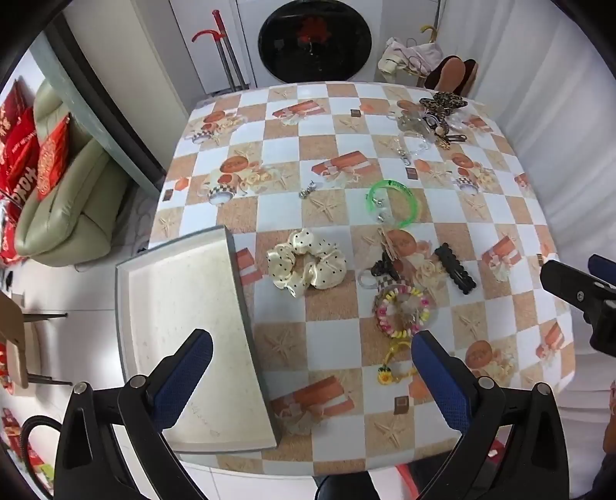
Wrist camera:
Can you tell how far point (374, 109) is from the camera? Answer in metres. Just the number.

0.409

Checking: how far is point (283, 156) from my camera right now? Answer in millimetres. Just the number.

376

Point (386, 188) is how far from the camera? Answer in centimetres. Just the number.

34.7

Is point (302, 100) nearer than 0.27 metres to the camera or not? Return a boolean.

False

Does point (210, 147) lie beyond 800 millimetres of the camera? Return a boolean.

False

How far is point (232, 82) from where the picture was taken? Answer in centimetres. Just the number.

70.1

